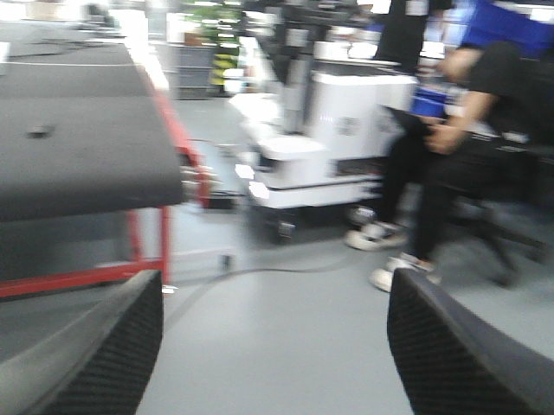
The camera sees pixel (494, 303) at a depth of 1.9 m.
When pixel (5, 300) and pixel (9, 160) are compared by camera distance, the farther is pixel (5, 300).
From the camera's viewpoint, the closer of pixel (86, 293) and pixel (184, 393) is pixel (184, 393).
Pixel (248, 296) lies at roughly 1.8 m from the camera.
Seen from the camera, pixel (258, 269) lies at a depth of 2.0 m.
Going straight from pixel (9, 160) to pixel (248, 296) covers 1.1 m.
